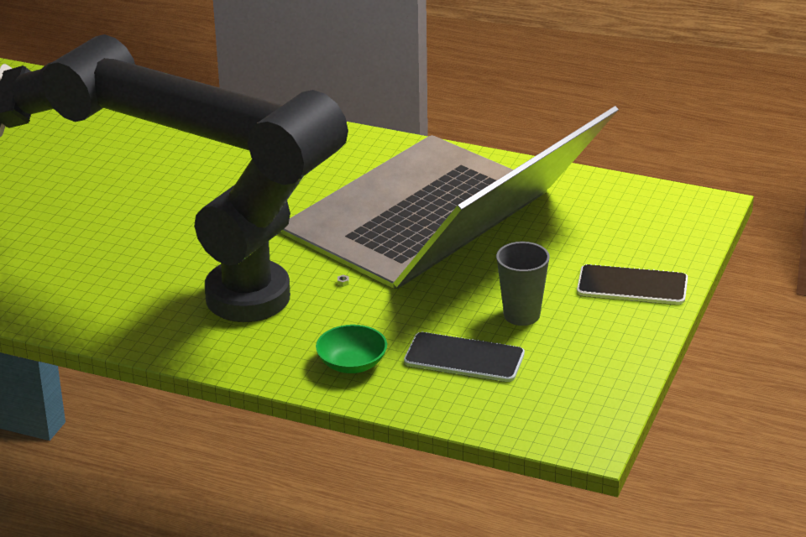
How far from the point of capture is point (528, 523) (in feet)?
11.956

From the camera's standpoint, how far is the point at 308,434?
12.683ft

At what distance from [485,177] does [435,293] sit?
0.989 feet

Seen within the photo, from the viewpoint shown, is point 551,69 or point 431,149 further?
point 551,69

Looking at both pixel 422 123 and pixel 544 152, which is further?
pixel 422 123

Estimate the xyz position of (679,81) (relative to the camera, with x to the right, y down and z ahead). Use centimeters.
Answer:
(66.7, -45.0, 497.2)

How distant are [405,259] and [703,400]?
3.791 ft

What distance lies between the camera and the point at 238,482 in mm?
3751

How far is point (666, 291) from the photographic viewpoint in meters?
2.891

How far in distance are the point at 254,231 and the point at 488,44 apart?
8.047ft

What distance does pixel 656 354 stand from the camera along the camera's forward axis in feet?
9.128

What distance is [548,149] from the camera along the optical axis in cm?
286.6

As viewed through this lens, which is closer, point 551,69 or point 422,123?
point 422,123

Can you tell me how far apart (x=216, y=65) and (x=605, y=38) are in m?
0.975

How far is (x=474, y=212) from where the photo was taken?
111.91 inches

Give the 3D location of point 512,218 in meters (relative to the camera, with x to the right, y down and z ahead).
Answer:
(0.163, -0.074, 3.071)

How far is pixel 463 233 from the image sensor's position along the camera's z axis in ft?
9.591
